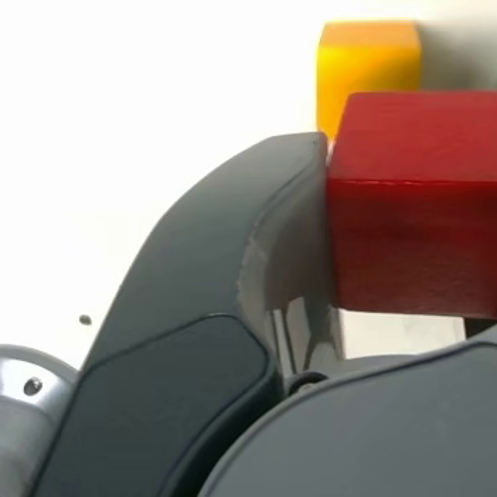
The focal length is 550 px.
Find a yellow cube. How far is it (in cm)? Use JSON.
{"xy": [363, 55], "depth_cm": 20.5}
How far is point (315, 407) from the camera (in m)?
0.060
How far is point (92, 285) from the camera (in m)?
0.330
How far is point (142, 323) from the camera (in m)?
0.076
